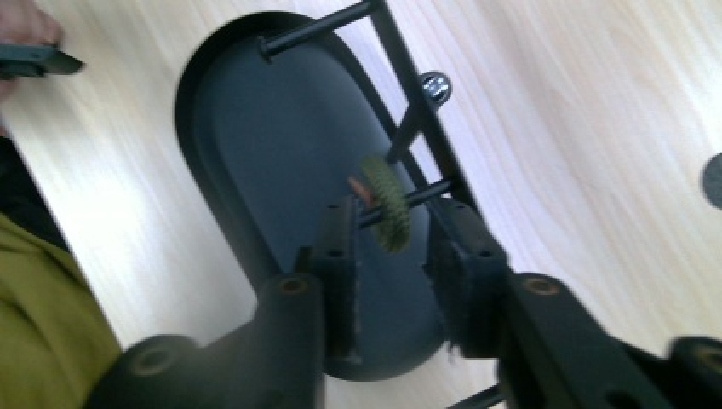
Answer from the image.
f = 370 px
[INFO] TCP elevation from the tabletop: 20 cm
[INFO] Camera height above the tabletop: 31 cm
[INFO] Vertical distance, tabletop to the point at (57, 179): 0 cm
